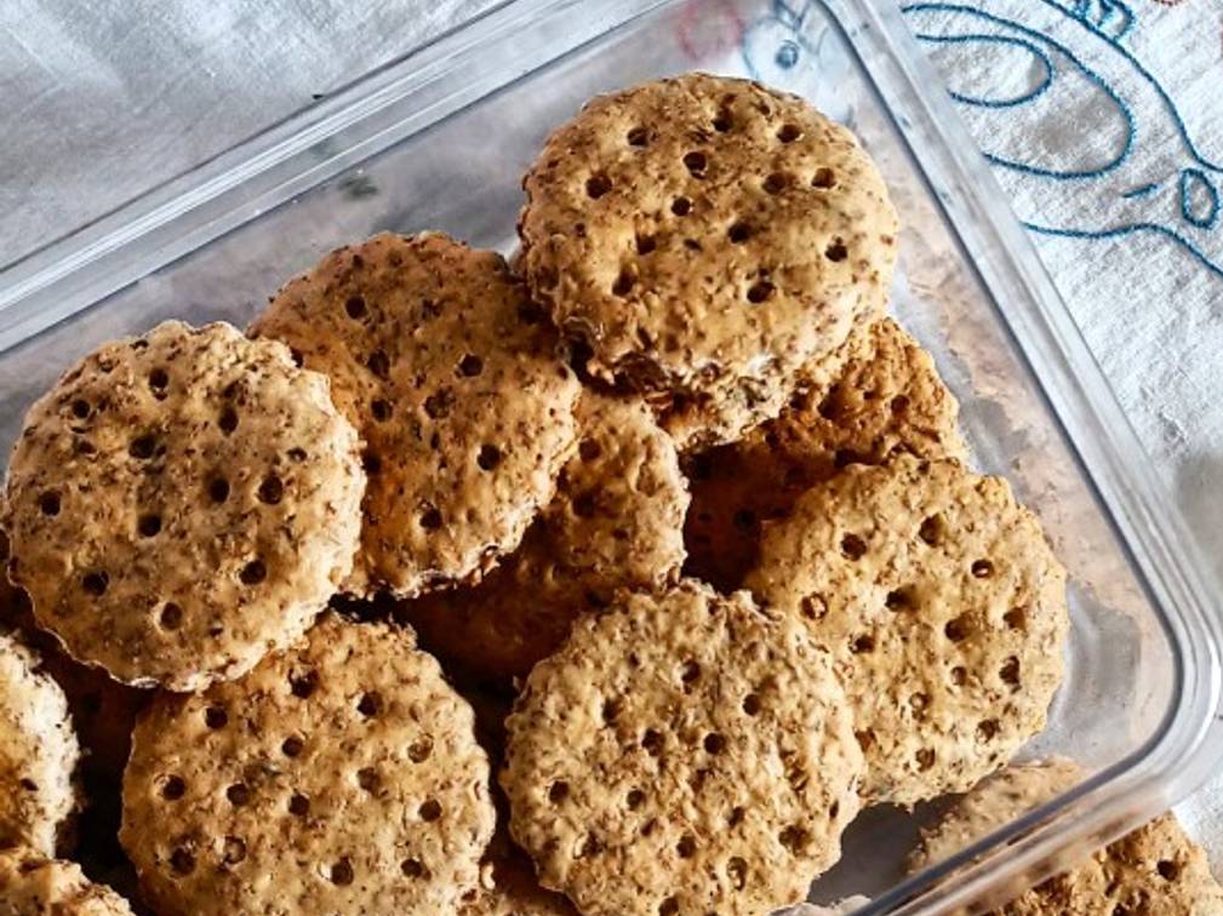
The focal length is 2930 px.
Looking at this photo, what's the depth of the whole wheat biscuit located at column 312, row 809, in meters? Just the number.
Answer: 0.467
